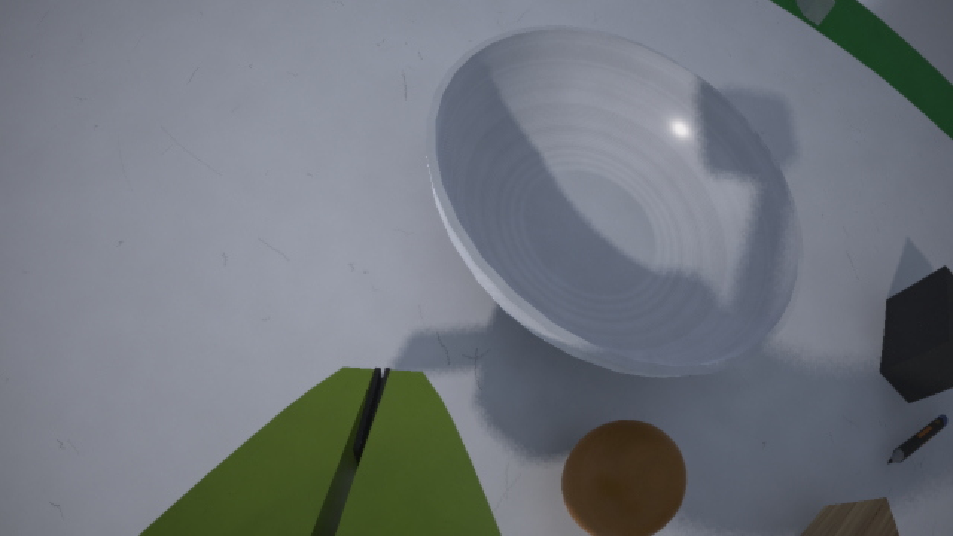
The pen, left or right of the fingertips, and how much?
Options: left 0.291 meters | right 0.291 meters

right 0.291 meters

I wonder which is closer to the gripper fingertips, the block at (919,337) or the ball.
Options: the block | the ball

the ball

Compute the lateral displacement of point (593,399) from the center of the fingertips.
Options: left 0.066 meters | right 0.066 meters

right 0.066 meters

How far do the fingertips need to slide left or right to match up with point (493,389)?
Options: left 0.027 meters | right 0.027 meters

right 0.027 meters

